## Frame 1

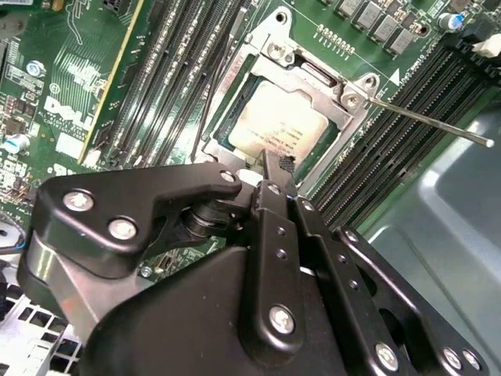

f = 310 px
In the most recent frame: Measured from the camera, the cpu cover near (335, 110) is 15.9 cm away.
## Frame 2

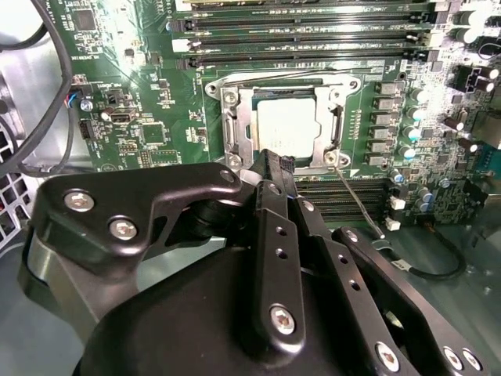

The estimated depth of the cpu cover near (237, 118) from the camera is 20.9 cm.
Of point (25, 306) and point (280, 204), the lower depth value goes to point (280, 204).
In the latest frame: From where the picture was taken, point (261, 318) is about 6.2 cm away.
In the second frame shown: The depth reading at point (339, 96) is 20.3 cm.
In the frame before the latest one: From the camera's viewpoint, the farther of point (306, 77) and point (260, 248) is point (306, 77).
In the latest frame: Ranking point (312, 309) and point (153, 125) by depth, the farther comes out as point (153, 125).
